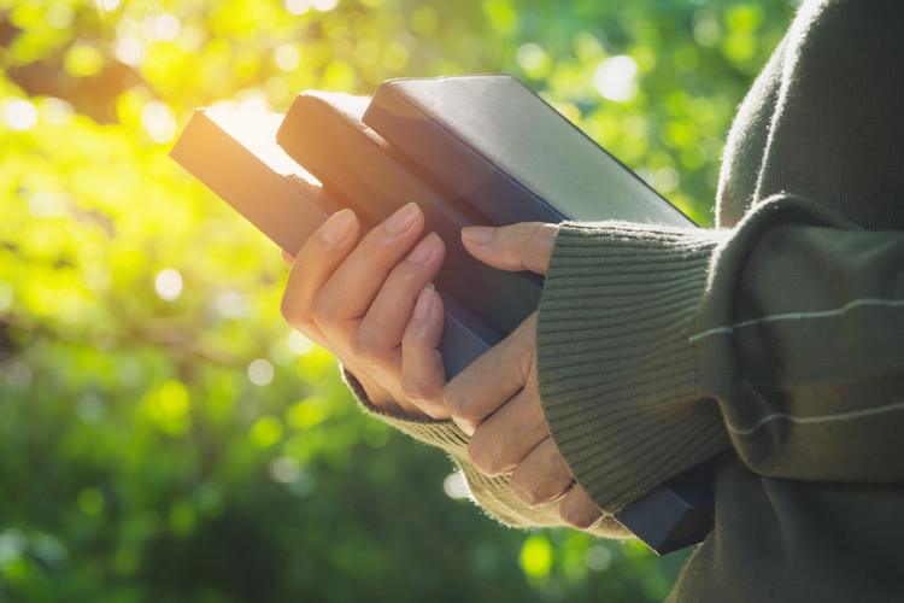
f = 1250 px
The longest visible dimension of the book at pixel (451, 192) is 0.252 meters.
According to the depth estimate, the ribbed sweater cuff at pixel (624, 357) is 0.437 meters from the camera.
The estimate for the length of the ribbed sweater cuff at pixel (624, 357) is 0.098 meters.
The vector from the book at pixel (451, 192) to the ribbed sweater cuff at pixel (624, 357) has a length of 0.104 meters.
